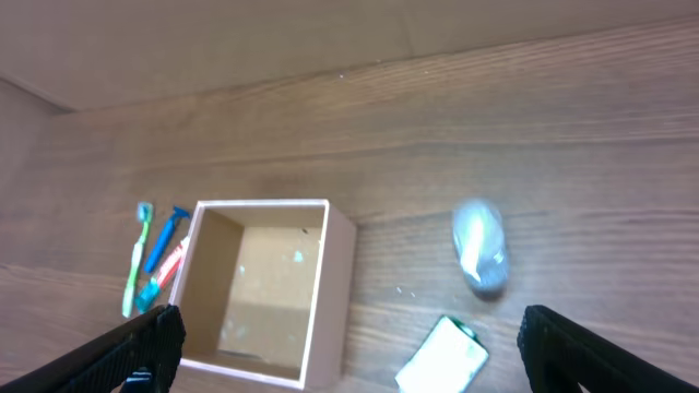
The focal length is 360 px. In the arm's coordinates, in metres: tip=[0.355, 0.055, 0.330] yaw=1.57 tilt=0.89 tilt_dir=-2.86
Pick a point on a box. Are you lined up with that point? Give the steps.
Box: at (260, 295)
Spot straight below the gripper: (445, 343)
Error right in the picture ≈ -0.246 m
Error up in the picture ≈ 0.063 m
Picture right, in the arm's axes = (cos(yaw), sin(yaw)) = (cos(1.57), sin(1.57)) = (0.001, 1.000)
Picture up, in the arm's axes = (-sin(yaw), cos(yaw)) = (-1.000, 0.001)
Move = error right · picture right + error up · picture up = -0.246 · (0.001, 1.000) + 0.063 · (-1.000, 0.001) = (-0.063, -0.246) m
Goal = tip + move = (0.355, 0.055) + (-0.063, -0.246) = (0.292, -0.191) m
Length of the move = √((-0.063)² + (-0.246)²) = 0.254 m
Lined up (within 0.02 m)? 0.254 ≥ 0.02, so no
